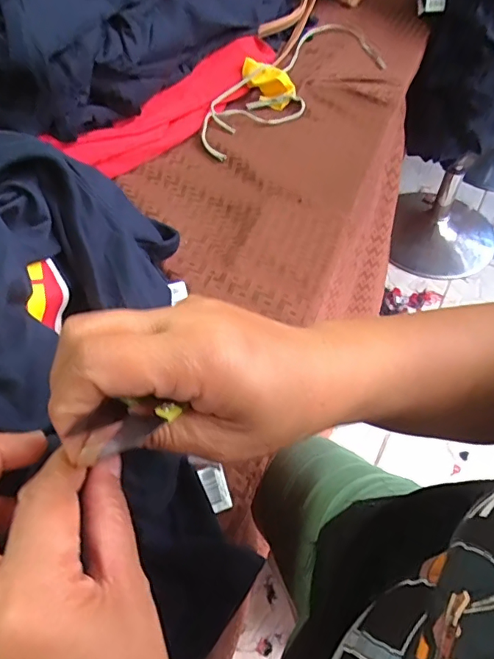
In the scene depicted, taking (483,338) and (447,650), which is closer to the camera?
(447,650)

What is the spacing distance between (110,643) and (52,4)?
0.53 meters

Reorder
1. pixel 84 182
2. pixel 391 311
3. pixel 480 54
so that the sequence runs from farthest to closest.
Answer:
pixel 391 311, pixel 480 54, pixel 84 182

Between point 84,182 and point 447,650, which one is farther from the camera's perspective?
point 84,182

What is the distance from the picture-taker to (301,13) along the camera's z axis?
34.05 inches

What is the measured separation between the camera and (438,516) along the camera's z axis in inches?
13.92

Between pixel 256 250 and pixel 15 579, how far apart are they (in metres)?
0.41

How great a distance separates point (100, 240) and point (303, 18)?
750 mm

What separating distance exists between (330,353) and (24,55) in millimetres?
432

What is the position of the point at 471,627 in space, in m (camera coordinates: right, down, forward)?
(0.089, 0.118, 0.190)

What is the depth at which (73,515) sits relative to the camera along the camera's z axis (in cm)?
15.7

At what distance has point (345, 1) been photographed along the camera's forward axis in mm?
969

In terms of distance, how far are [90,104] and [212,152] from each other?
0.530 ft

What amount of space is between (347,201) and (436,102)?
511mm

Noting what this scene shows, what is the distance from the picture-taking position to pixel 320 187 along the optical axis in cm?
57.2

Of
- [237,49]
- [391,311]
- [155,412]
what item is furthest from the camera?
[391,311]

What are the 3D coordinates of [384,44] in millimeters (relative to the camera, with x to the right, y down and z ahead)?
(243, -505, 848)

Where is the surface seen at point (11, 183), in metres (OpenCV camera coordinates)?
(-0.149, -0.092, 0.303)

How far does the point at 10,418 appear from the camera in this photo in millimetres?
221

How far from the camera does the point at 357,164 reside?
0.61m

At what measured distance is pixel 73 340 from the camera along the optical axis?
0.17m

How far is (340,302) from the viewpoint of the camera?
0.66 meters

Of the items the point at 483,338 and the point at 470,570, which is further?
the point at 483,338
